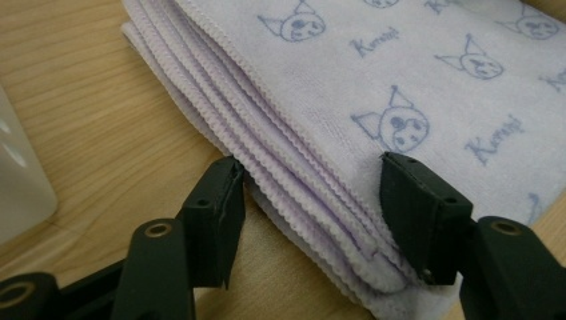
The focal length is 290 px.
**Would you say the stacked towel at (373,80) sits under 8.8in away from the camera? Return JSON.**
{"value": true}

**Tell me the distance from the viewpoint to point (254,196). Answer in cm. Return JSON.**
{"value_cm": 9.3}

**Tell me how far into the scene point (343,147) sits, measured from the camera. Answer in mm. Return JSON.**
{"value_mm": 90}

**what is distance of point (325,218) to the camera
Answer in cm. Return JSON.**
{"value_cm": 8.2}

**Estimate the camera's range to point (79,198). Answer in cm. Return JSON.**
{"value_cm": 10.2}

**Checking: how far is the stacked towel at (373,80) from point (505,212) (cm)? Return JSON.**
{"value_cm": 5.9}

